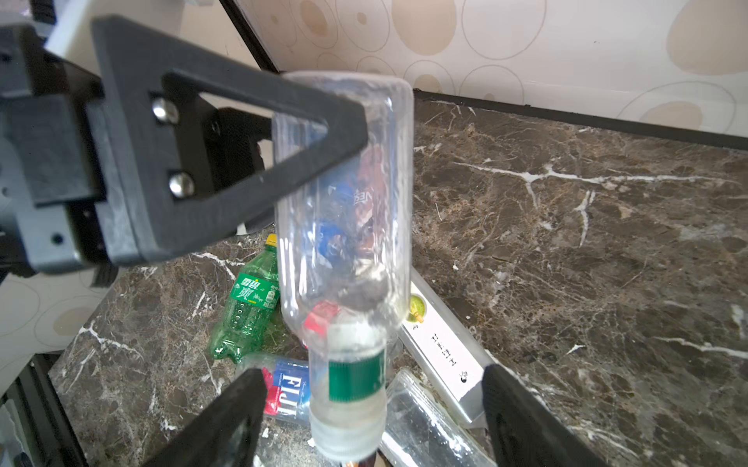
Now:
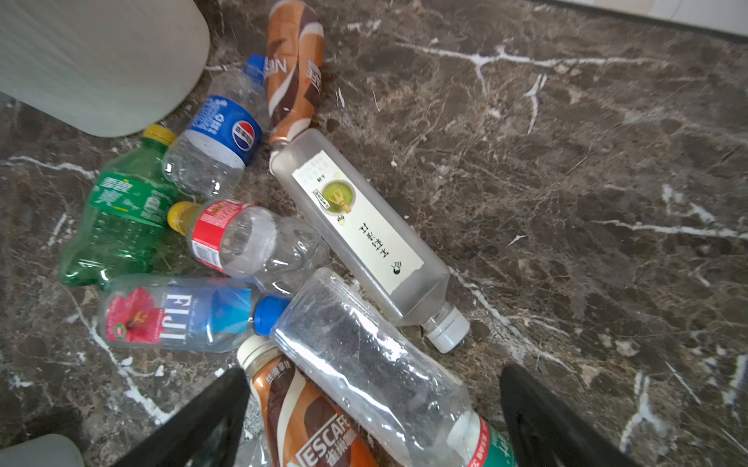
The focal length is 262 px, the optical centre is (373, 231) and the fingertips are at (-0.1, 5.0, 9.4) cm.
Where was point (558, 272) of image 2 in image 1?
[621, 386]
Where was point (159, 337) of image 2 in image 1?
[277, 410]
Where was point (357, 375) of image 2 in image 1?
[428, 462]
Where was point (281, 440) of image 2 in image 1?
out of view
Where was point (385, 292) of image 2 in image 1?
[454, 398]
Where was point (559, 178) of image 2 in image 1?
[615, 291]
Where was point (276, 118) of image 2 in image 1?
[363, 233]
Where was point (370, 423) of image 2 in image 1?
out of view
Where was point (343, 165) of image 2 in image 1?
[415, 278]
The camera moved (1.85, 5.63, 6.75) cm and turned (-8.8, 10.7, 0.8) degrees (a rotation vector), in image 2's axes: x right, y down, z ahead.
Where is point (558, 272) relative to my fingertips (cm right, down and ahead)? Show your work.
In image 1: (621, 386)
Lens distortion: small, but non-square pixels can throw off triangulation
Depth ≈ 22.6 cm
Right of the camera ≈ 16.0 cm
Down from the camera ≈ 3.3 cm
From the fingertips = (right, down, depth) - fingertips = (16.0, 3.3, 22.6) - (-0.1, 5.0, 9.4) = (16.1, -1.7, 13.2) cm
Between the fingers? no
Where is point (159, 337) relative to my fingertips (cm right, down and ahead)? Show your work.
In image 1: (277, 410)
Lens distortion: small
With the camera's turn undone = (277, 410) rotated by (8.8, -10.7, -0.8) degrees = (231, 370)
Disparity in x = 231 - 159 = 72 px
Pixels from centre = 231 - 373 = -142 px
Depth = (focal length · move right - pixels from centre · move ahead) / disparity = (262 · 1.85 - (-142) · 6.75) / 72 = (484.7 - (-958.5)) / 72 = 1443.2 / 72 = 20.0 cm
Right of the camera ≈ -16.4 cm
Down from the camera ≈ 7.6 cm
From the fingertips = (right, down, depth) - fingertips = (-16.4, 7.6, 20.0) - (-0.1, 5.0, 9.4) = (-16.3, 2.6, 10.6) cm
Between the fingers? no
